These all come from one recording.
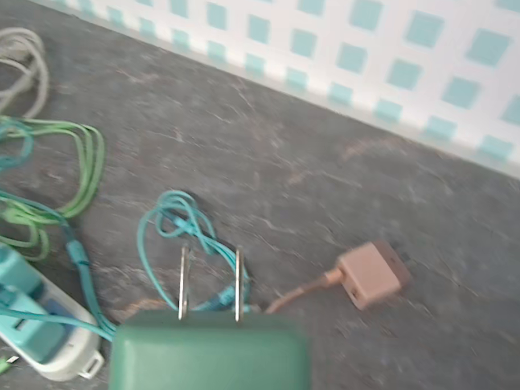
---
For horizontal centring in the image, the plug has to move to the left.
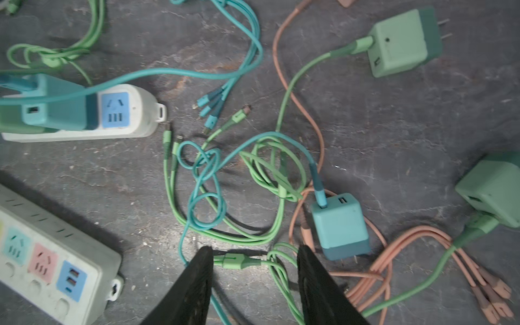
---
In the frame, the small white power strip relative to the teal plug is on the left.
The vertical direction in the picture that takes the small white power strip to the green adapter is up.
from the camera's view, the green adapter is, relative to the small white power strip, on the right.
